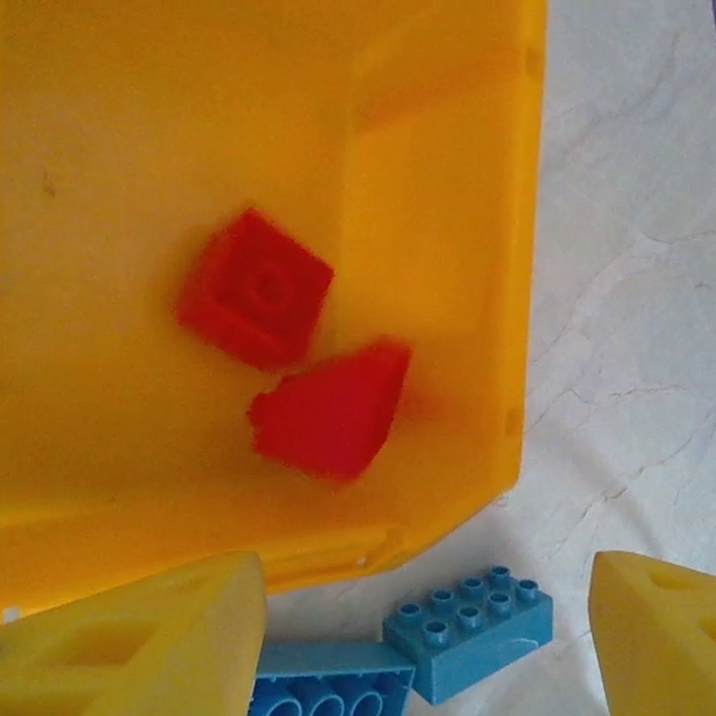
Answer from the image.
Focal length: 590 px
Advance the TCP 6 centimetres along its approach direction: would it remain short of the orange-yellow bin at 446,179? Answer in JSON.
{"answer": true}

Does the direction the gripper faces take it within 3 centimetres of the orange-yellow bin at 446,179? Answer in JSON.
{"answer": false}

